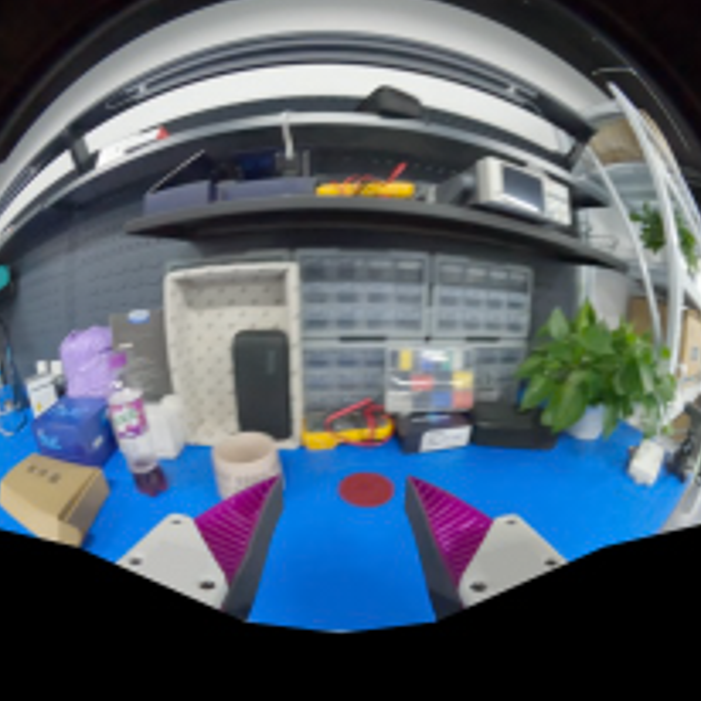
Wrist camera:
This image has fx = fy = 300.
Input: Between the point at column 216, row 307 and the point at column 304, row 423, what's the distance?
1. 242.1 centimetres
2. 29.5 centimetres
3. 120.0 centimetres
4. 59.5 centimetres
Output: 2
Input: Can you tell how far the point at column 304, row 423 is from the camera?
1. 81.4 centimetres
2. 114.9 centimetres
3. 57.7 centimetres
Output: 3
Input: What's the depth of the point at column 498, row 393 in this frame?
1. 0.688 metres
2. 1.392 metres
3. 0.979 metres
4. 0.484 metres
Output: 1
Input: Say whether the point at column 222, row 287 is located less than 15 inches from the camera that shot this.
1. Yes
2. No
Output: 2
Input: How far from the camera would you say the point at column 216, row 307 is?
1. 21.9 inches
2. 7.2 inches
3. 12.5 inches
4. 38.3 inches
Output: 1
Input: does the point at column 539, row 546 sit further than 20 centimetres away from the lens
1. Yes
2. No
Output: 2
